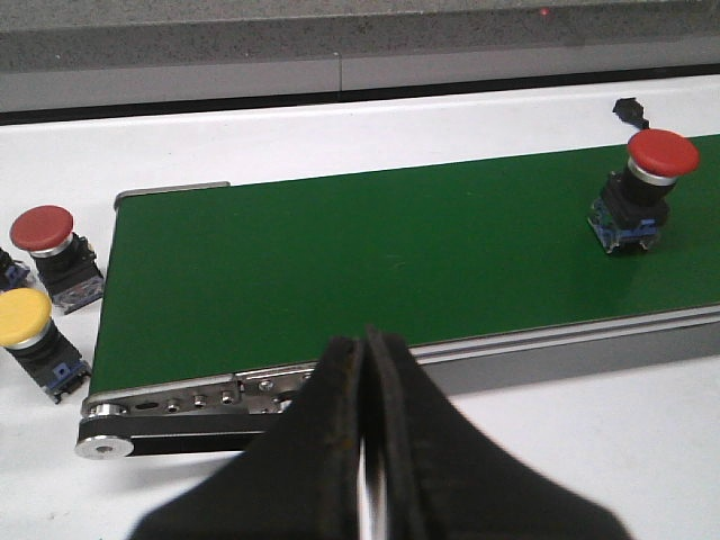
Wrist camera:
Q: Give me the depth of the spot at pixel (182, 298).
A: 33.5 cm
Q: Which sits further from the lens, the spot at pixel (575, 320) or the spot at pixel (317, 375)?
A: the spot at pixel (575, 320)
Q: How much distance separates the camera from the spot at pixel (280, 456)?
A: 7.0 cm
